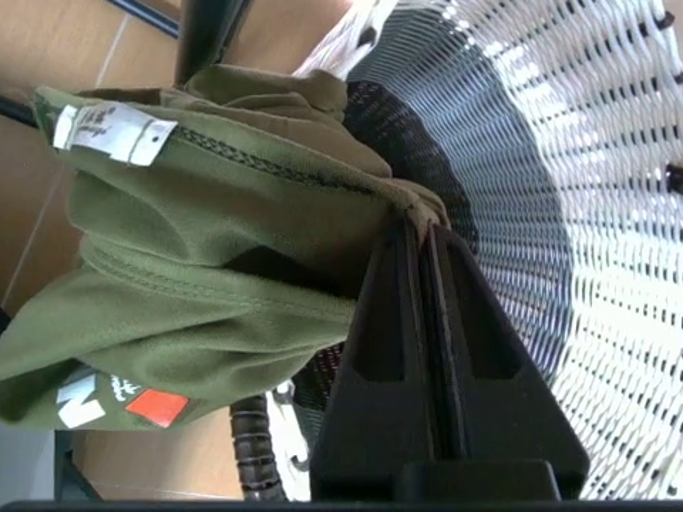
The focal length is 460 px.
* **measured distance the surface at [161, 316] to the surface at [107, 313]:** 0.019 m
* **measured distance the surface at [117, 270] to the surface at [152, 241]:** 0.020 m
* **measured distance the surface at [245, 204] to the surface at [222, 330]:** 0.040 m
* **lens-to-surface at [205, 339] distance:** 0.145 m
